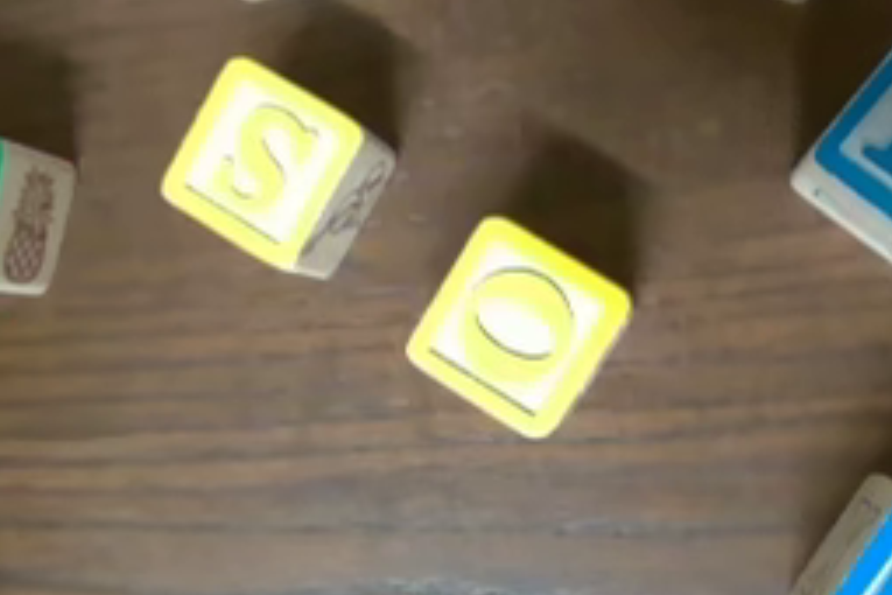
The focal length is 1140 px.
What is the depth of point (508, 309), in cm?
19.6
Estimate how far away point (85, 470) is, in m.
0.25
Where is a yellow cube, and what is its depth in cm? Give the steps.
Location: (529, 313)
Edge pixels: (446, 284), (592, 374)
Size in pixels = √((592 − 446)² + (374 − 284)²) = 172 px
Actual size ≈ 2.9 cm
Depth = focal length × actual size ÷ size in pixels = 1140 × 2.9 ÷ 172 = 19.2 cm
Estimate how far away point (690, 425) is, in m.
0.22
